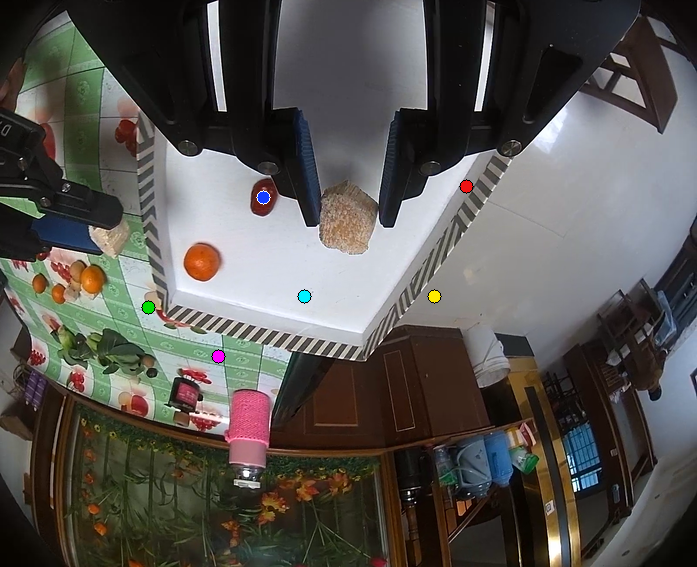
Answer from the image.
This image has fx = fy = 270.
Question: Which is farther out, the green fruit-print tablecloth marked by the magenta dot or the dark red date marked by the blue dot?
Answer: The green fruit-print tablecloth

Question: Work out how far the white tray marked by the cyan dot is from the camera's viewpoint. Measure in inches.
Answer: About 10.3 inches

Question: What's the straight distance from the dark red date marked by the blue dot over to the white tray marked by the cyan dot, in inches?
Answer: About 4.6 inches

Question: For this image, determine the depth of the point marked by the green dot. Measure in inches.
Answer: About 10.9 inches

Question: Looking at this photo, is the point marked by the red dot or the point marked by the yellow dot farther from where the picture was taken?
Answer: The point marked by the yellow dot

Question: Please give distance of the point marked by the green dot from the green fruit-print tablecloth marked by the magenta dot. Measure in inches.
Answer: About 5.3 inches

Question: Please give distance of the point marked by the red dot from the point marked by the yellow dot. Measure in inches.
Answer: About 53.0 inches

